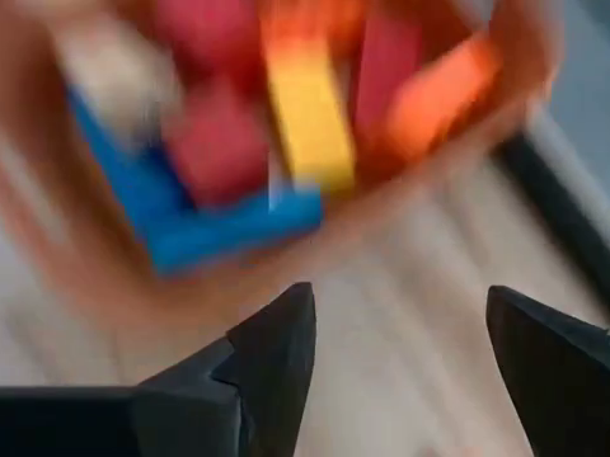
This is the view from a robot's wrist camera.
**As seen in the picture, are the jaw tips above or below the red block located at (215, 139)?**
Below

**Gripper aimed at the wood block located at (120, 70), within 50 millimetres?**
Nope

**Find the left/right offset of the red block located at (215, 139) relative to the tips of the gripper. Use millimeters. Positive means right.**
-67

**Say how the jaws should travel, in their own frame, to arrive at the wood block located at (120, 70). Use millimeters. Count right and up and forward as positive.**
(-109, +59, +78)

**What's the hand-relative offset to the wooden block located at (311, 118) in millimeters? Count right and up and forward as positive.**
(-34, +39, +87)

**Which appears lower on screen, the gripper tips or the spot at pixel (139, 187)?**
The gripper tips

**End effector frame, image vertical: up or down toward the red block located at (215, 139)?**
up

